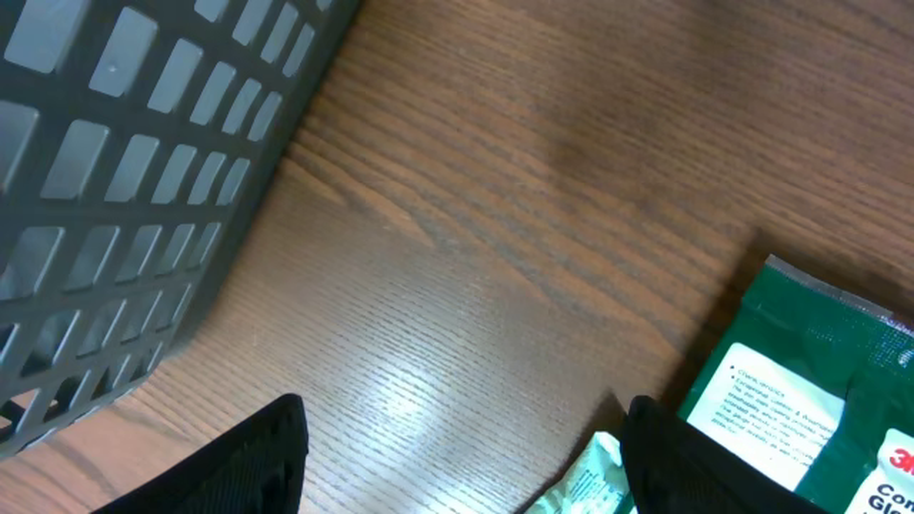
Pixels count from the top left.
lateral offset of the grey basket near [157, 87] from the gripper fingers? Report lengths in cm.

left 10.2 cm

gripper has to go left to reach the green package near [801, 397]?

no

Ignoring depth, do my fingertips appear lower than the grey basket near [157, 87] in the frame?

yes

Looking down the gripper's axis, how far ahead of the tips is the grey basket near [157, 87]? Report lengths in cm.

roughly 9.4 cm

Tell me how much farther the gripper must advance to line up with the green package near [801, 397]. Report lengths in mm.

roughly 88 mm

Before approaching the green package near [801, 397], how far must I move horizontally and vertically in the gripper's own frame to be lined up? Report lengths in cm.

right 15.5 cm; down 7.6 cm

